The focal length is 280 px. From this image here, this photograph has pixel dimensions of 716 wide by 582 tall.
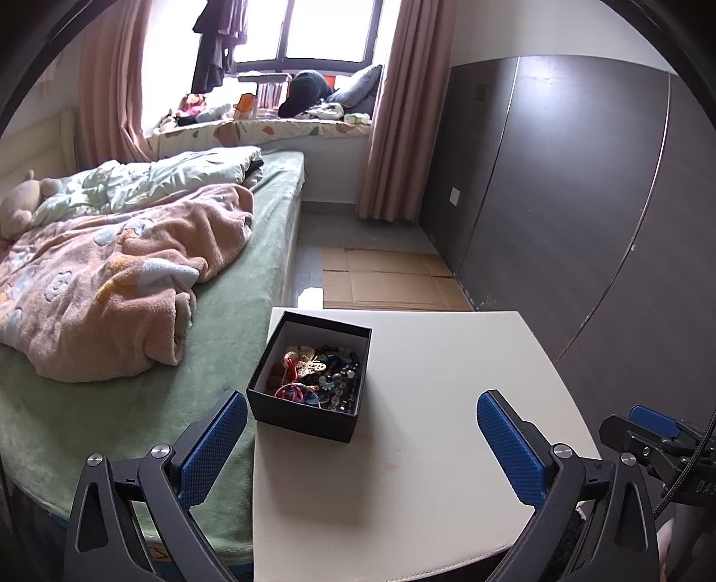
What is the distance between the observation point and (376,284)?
1.249 m

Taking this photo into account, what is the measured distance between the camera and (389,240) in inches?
63.15

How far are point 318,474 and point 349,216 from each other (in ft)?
5.760

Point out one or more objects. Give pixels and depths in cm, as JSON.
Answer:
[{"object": "bed", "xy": [134, 381], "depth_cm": 25.3}, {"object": "black box", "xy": [313, 381], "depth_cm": 27.0}]

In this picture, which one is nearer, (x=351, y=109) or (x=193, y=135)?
(x=193, y=135)

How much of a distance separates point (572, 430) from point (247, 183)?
1032 mm

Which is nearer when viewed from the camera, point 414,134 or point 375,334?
point 375,334

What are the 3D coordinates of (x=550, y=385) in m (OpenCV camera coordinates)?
(0.290, 0.113, 0.337)

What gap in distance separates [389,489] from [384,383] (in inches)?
5.15

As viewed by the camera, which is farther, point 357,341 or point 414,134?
point 414,134

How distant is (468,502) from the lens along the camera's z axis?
0.214 m

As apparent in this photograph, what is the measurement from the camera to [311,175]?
1.598 meters

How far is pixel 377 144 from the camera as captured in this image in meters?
1.374

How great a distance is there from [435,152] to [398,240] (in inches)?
25.57

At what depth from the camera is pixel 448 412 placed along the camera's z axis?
0.300 m

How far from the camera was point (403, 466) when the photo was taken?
0.804 ft

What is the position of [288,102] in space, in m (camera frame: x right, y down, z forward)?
(-0.481, -1.405, 1.422)

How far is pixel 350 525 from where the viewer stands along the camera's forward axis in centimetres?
19.2
